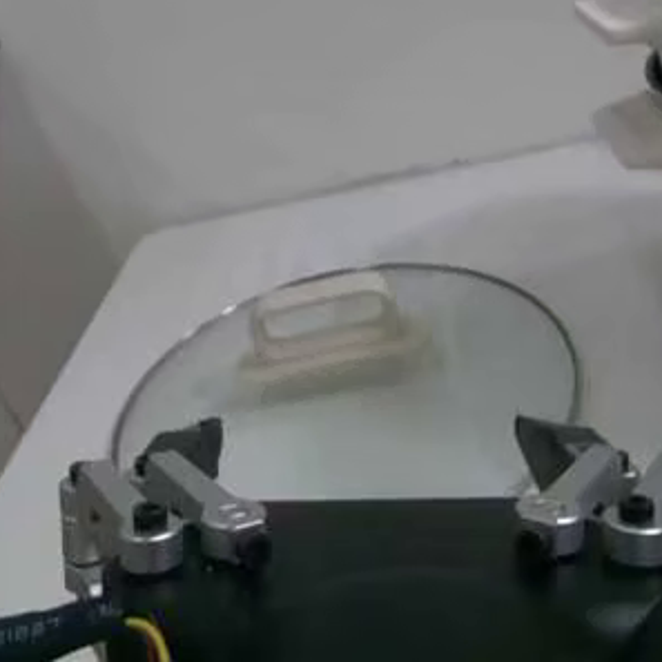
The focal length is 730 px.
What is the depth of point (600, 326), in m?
0.451
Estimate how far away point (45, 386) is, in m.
0.874
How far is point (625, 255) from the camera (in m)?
0.520
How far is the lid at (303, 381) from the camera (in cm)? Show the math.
Actual size ~ 28.5 cm
Opposite edges: (141, 381), (578, 381)
Size in the image = 578 - 141 = 437 px
Distance from the camera = focal length * actual size / size in the image = 730 * 28.5 / 437 = 47.6 cm
